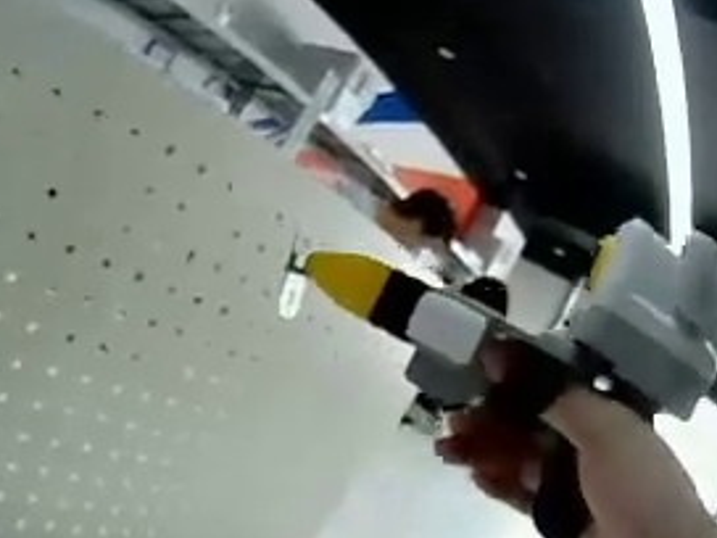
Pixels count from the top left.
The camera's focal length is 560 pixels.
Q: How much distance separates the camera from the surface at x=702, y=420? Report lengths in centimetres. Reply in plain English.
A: From the viewpoint of this photo, the surface at x=702, y=420 is 460.8 cm away.
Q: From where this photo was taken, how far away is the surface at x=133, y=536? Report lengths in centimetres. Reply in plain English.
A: The distance from the camera to the surface at x=133, y=536 is 40.8 cm.
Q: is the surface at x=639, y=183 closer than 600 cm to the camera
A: yes
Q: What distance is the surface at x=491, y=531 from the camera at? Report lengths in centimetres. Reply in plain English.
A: The surface at x=491, y=531 sits 132.6 cm from the camera.
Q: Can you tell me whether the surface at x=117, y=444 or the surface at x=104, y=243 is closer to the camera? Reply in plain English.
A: Depth-wise, of the surface at x=117, y=444 and the surface at x=104, y=243, the nearer is the surface at x=104, y=243.
